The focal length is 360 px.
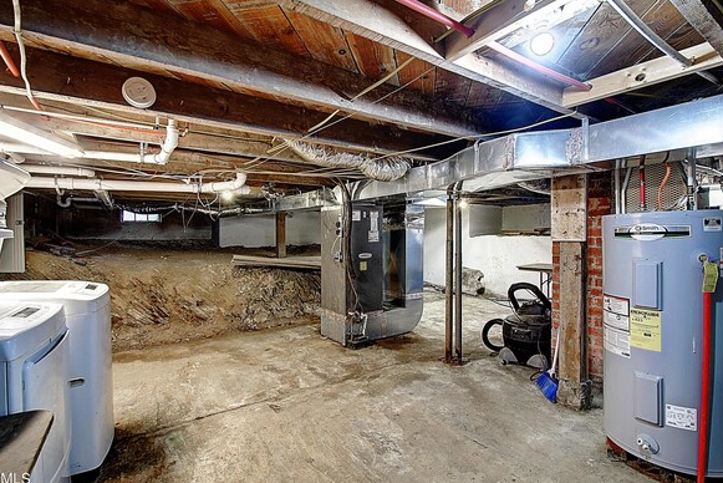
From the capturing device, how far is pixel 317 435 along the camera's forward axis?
2.41m

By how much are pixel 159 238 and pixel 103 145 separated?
6.79 meters

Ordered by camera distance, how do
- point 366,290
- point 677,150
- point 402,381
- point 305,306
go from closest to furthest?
point 677,150
point 402,381
point 366,290
point 305,306

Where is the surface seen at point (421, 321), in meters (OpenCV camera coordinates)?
(0.89, 1.20, 5.37)

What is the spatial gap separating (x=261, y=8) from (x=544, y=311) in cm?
358

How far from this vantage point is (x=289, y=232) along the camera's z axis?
937cm

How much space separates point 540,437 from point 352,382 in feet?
4.96

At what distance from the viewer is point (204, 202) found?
6.52 metres

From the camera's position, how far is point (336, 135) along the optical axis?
8.39ft

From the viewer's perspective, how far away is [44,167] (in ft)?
11.0

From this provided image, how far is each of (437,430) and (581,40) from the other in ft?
7.80

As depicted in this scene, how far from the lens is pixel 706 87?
2.10 metres

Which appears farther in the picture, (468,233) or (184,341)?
(468,233)

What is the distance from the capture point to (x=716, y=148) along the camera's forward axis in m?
1.78

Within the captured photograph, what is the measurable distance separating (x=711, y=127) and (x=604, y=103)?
27.7 inches

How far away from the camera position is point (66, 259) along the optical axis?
496cm

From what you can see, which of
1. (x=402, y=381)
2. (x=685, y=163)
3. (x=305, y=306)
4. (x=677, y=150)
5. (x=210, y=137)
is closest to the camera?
(x=677, y=150)

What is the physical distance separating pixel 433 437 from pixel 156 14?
8.83 ft

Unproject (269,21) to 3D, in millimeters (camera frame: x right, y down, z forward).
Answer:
(-373, -890, 1445)

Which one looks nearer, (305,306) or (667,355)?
(667,355)

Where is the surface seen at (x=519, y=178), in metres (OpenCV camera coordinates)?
(1.15, -0.46, 2.61)

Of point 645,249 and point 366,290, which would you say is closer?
point 645,249

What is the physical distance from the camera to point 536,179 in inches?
115
